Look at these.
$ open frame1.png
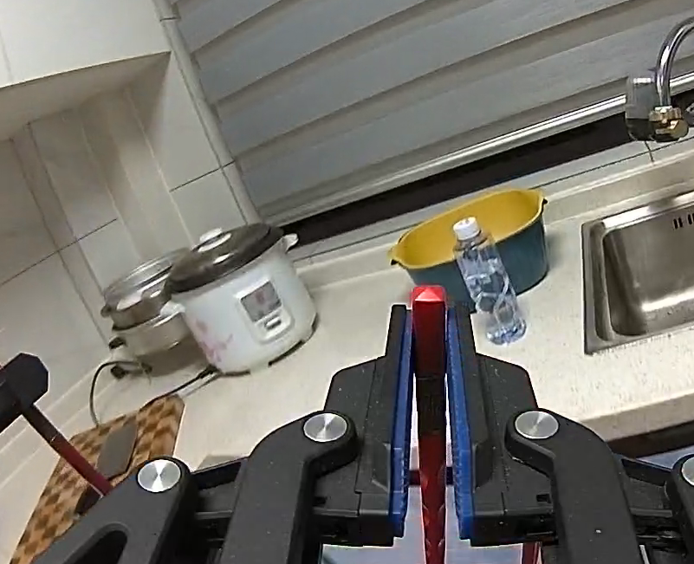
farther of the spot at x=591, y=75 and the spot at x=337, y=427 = The spot at x=591, y=75
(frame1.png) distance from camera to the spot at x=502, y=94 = 0.97 m
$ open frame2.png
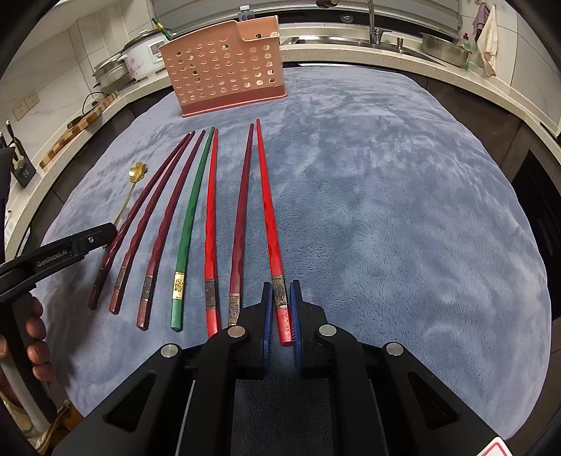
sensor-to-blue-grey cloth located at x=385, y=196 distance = 0.15 m
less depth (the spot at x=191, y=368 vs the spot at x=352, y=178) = The spot at x=191, y=368
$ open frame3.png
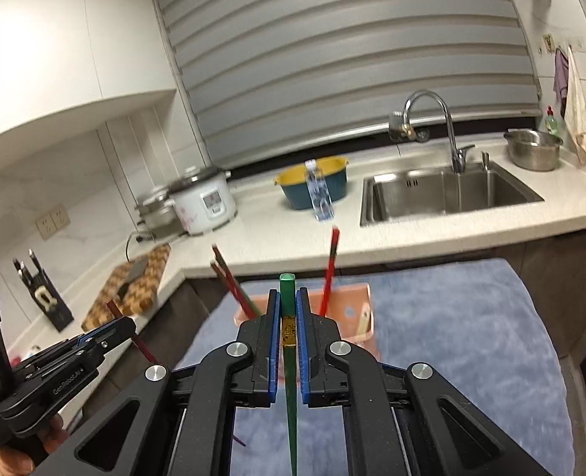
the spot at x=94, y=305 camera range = 0.67 m
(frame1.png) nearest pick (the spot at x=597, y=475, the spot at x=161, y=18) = The spot at x=597, y=475
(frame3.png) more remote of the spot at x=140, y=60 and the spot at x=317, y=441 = The spot at x=140, y=60
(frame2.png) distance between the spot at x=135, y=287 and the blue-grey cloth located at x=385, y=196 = 0.20 m
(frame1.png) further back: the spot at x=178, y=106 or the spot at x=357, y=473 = The spot at x=178, y=106
